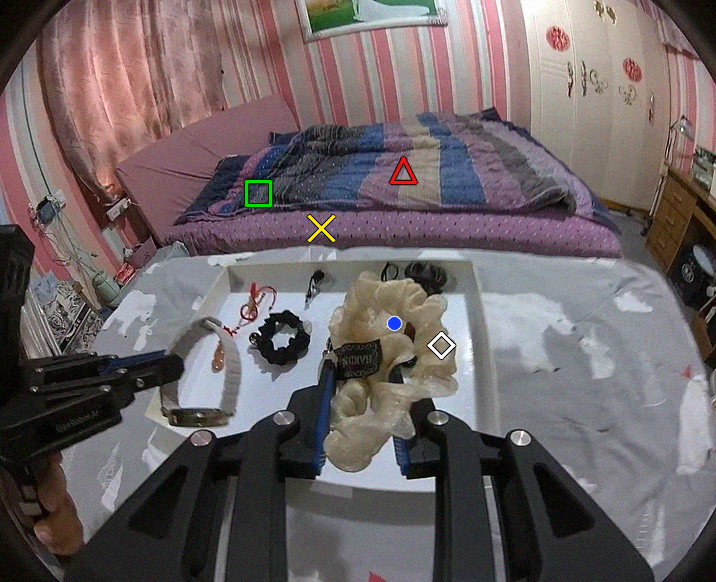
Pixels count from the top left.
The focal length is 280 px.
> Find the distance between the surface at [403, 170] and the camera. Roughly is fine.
1.12 metres
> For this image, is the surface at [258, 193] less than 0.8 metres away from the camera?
no
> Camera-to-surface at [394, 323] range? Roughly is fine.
0.12 metres
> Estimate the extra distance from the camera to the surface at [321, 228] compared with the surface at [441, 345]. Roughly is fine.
0.91 metres
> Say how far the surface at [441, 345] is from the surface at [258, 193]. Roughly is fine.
1.33 metres
